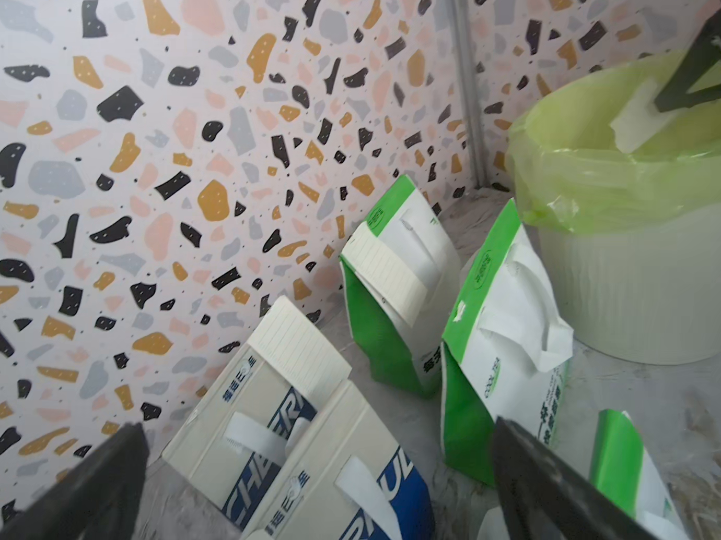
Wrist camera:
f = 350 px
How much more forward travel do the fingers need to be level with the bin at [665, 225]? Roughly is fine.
25cm
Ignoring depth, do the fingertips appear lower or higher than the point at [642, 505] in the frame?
higher
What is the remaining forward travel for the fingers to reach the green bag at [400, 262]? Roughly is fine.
37cm
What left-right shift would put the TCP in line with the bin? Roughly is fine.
right: 33cm
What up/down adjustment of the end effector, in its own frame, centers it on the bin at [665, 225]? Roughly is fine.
down: 5cm
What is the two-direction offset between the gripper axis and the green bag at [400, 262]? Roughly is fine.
right: 12cm / down: 16cm
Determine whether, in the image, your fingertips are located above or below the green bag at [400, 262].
below
